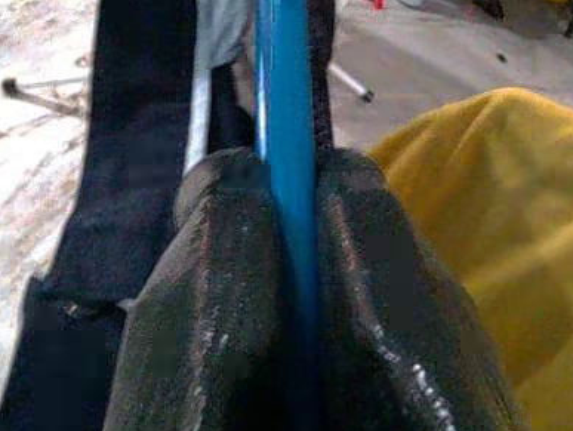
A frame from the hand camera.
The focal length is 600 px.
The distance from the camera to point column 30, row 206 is 39.6 inches.
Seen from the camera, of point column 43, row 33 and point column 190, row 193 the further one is point column 43, row 33.
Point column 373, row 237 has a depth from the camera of 2.7 inches.
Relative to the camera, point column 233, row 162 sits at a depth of 3.5 inches.
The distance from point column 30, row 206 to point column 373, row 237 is 40.8 inches.
